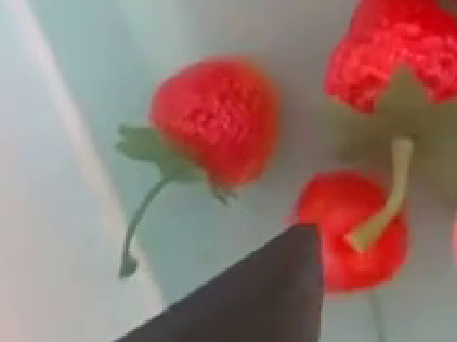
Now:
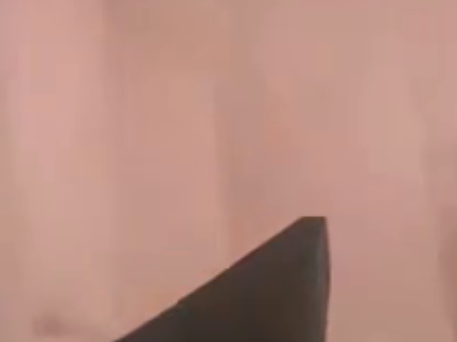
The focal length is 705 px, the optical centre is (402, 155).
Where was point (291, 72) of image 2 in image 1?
out of view
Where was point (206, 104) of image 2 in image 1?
out of view
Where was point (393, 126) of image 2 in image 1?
out of view
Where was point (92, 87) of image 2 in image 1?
out of view
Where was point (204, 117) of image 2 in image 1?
out of view
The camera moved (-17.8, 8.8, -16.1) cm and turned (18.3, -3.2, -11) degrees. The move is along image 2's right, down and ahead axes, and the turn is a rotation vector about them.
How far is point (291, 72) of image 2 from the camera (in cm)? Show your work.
Same point in image 1: out of view, so can't triangulate
Depth by eye ≈ 32.7 cm
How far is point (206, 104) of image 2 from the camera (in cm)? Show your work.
Same point in image 1: out of view, so can't triangulate
Depth by eye ≈ 32.7 cm
